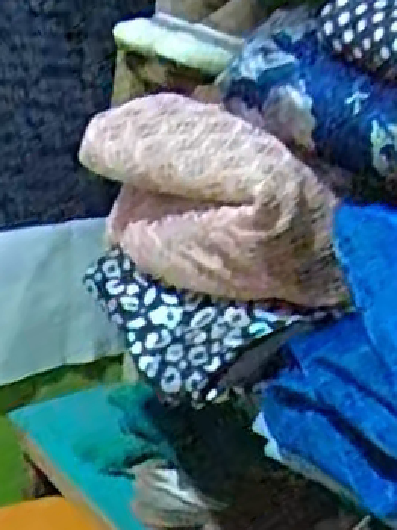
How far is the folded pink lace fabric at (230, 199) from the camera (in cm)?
96.6
